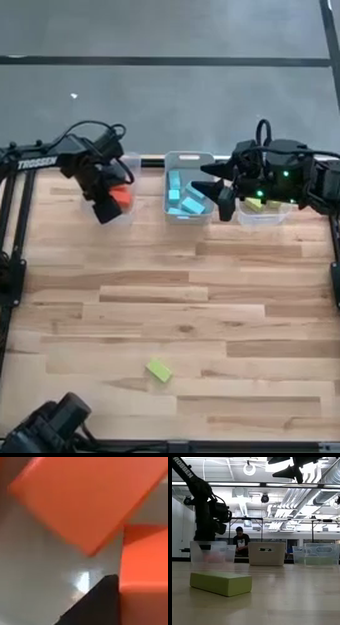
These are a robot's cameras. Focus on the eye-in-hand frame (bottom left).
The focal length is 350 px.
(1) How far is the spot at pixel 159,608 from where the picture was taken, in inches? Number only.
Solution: 3.6
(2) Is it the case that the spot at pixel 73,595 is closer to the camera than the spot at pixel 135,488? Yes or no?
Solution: no
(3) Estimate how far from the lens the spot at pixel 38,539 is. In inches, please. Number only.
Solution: 5.3
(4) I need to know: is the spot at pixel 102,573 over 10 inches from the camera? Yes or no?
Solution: no
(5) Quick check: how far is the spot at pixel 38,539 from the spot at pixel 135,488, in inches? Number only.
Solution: 2.0
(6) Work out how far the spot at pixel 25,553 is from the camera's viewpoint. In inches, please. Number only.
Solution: 5.3
